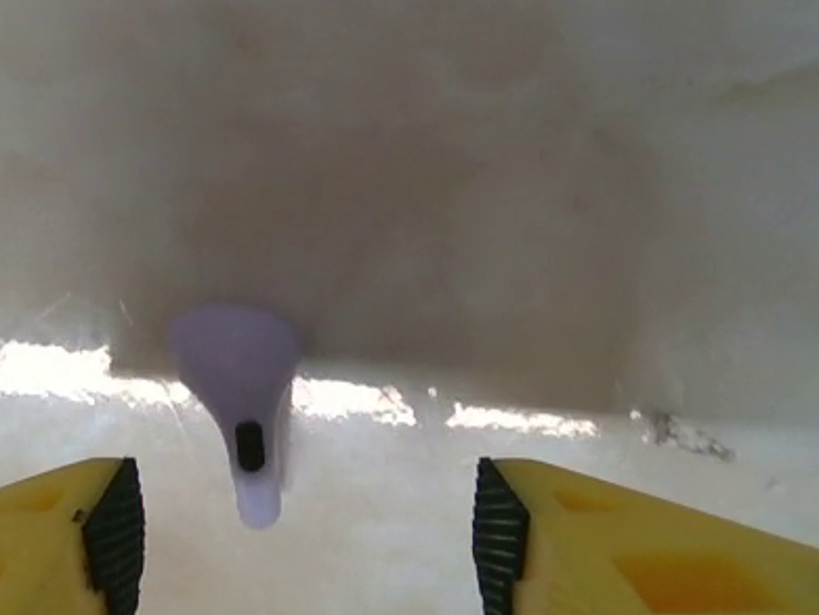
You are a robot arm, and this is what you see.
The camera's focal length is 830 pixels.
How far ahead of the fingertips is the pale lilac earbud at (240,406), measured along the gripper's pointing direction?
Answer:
1.5 centimetres.
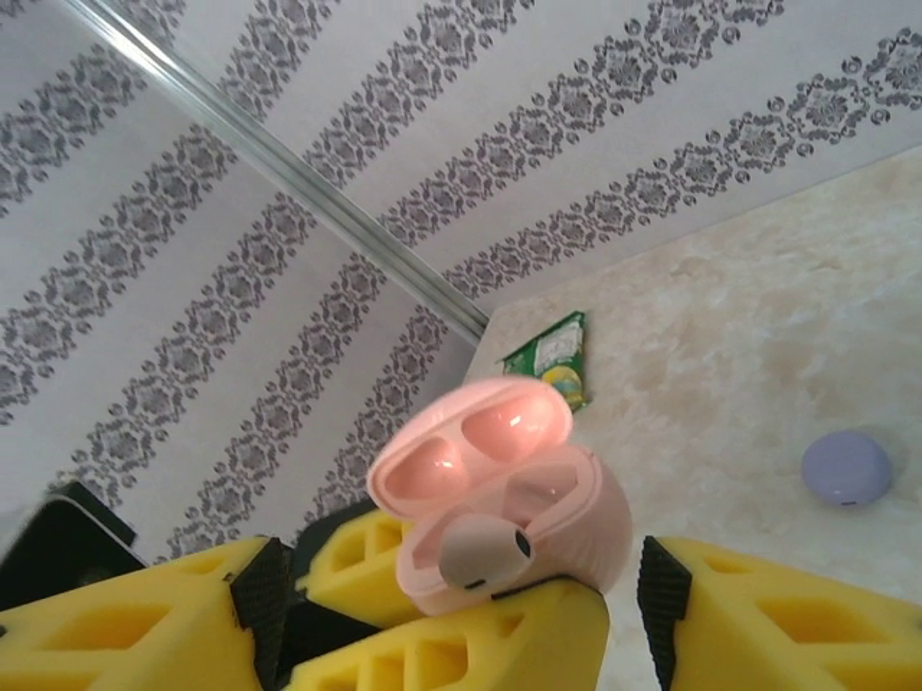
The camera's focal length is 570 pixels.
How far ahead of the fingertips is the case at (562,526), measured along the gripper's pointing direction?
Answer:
1.1 centimetres.
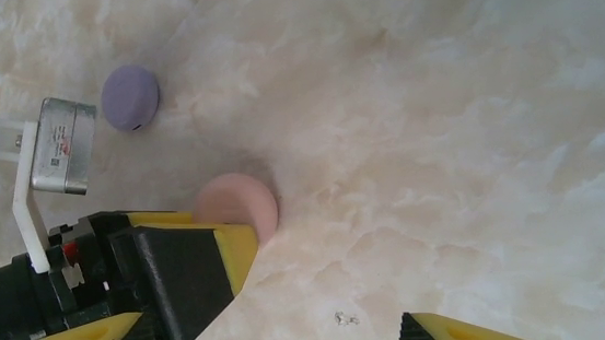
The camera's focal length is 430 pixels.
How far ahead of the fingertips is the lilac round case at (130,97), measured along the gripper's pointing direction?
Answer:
23.1 centimetres.
